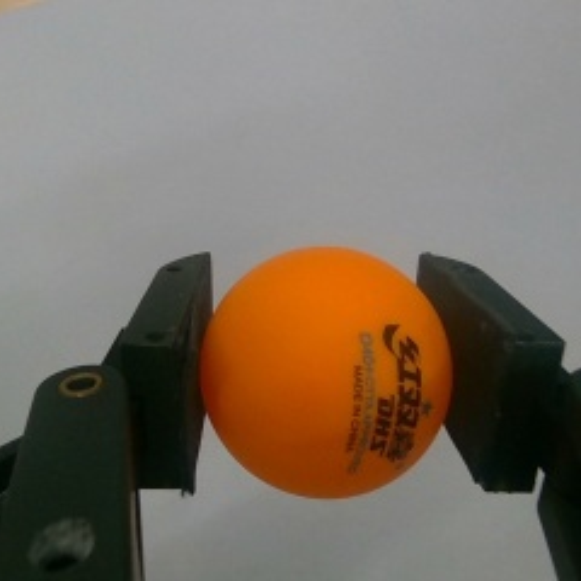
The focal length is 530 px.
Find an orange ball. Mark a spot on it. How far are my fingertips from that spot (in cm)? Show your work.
Where the fingertips would meet: at (308, 300), depth ≈ 11.2 cm
Orange ball: at (328, 352), depth ≈ 8.1 cm
Forward = object depth - fingertip depth = 8.1 - 11.2 = -3.1 cm
Right of the fingertips ≈ 0.0 cm
Down from the fingertips ≈ 0.7 cm
Straight-line distance = √(forward² + right² + down²) = √((-3.1)² + 0.0² + 0.7²) = 3.2 cm
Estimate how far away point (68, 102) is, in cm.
26.0
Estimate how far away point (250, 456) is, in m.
0.086
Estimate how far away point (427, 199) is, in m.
0.256
